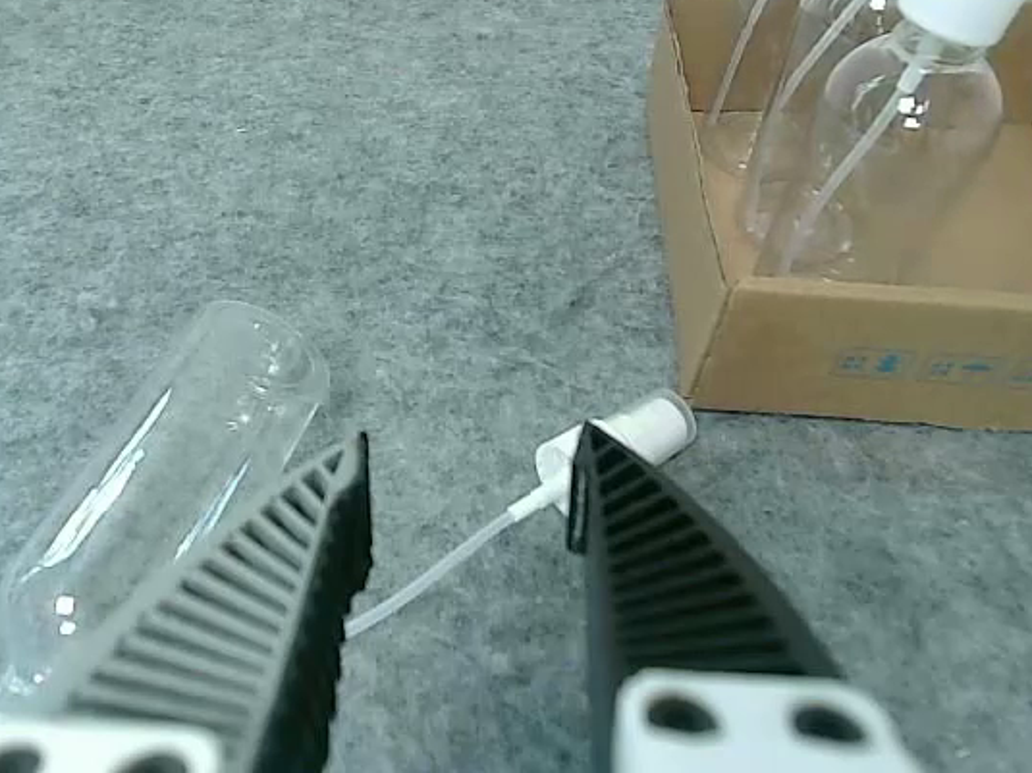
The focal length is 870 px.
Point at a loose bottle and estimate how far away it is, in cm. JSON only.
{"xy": [170, 467], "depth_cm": 22.7}
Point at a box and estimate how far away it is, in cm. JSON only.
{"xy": [855, 357], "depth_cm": 23.4}
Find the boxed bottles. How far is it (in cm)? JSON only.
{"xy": [874, 118], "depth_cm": 21.7}
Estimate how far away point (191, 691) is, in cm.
8.1
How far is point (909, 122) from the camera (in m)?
0.214
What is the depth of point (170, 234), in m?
0.318
